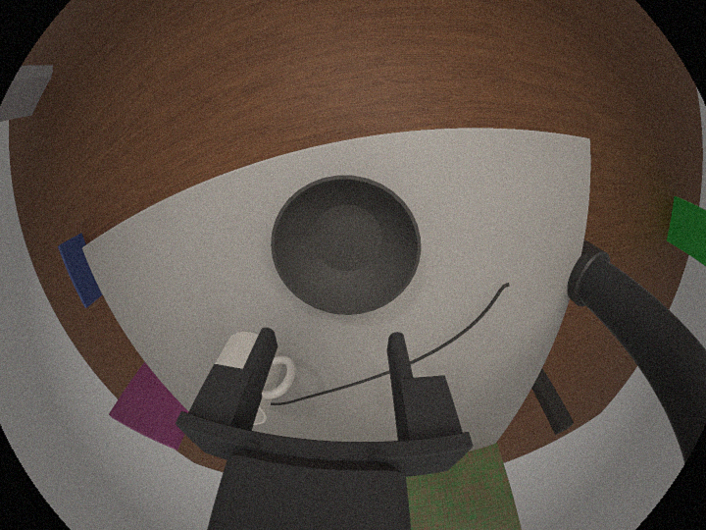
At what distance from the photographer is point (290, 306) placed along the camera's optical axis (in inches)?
10.34

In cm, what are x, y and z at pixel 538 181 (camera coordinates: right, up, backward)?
(19.6, 8.8, -19.0)

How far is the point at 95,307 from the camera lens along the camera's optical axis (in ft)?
4.08

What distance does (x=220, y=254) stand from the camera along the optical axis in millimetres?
236

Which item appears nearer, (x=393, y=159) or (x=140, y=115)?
(x=393, y=159)

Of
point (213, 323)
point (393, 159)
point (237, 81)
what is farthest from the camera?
point (237, 81)

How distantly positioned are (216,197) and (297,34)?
87.3cm

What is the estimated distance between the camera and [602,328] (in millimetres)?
1202

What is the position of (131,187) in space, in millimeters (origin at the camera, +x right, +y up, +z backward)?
(-1149, 400, -830)

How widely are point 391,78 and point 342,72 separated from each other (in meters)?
0.17

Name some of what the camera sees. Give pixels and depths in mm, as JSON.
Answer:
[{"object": "bowl", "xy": [345, 244], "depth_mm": 224}]

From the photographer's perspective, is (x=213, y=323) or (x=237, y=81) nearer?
(x=213, y=323)

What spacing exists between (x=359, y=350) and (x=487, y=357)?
194 millimetres

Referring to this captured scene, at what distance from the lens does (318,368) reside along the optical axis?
0.31m

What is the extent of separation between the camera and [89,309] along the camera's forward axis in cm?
126.8

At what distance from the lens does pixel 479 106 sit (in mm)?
689

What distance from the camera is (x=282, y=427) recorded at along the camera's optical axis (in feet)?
1.33

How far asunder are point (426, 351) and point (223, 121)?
1011 mm
